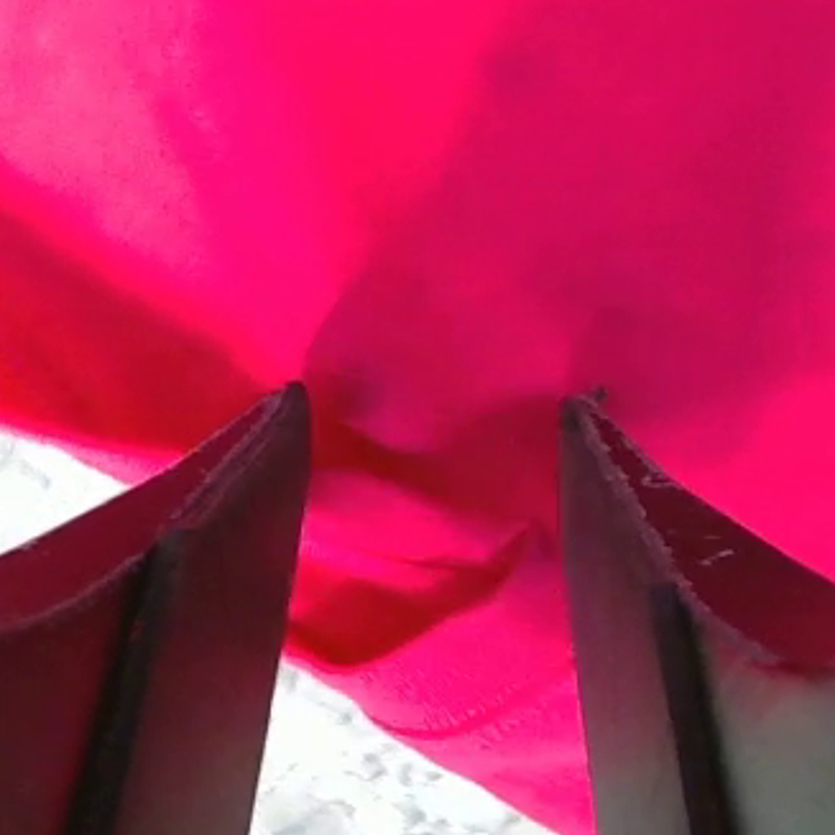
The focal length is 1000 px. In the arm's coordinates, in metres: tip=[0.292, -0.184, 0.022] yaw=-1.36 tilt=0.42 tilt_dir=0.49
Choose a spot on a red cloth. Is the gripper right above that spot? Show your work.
Red cloth: pixel (772, 62)
Spot straight below the gripper: (436, 399)
Error right in the image: about 0.043 m
Error up in the image: about 0.053 m
Image right, in the arm's axes = (cos(yaw), sin(yaw)) = (cos(-1.36), sin(-1.36)) = (0.209, -0.978)
Image up, in the arm's axes = (-sin(yaw), cos(yaw)) = (0.978, 0.209)
Move = error right * image right + error up * image up = 0.043 * (0.209, -0.978) + 0.053 * (0.978, 0.209) = (0.061, -0.031) m
Goal = tip + move = (0.292, -0.184) + (0.061, -0.031) = (0.353, -0.215) m
Distance to move = sqrt(0.061^2 + (-0.031)^2) = 0.068 m
Lined up (within 0.02 m)? 0.068 >= 0.02, so no
